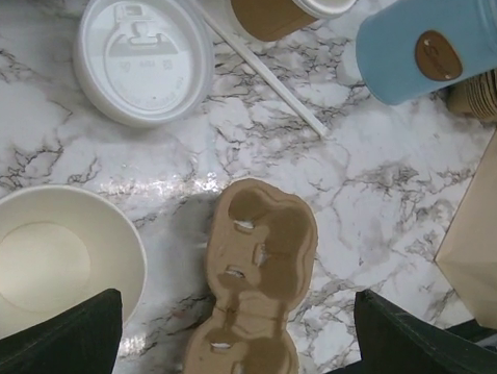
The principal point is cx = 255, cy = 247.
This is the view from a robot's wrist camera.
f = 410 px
**Question:** What is the position of the white lid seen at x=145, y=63 in mm, measured from the camera along the axes x right, y down, z forward?
**Answer:** -77, -129, 284

